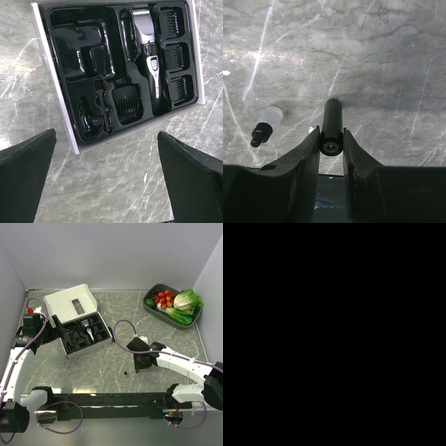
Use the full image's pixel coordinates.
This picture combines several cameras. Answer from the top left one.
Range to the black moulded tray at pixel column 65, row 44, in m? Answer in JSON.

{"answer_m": 0.285}

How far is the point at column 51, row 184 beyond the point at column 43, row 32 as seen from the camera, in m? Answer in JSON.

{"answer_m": 0.087}

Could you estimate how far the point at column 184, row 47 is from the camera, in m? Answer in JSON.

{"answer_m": 0.337}

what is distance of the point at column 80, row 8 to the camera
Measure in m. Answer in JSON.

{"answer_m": 0.257}

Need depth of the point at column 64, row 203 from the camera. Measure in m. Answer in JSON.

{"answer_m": 0.327}

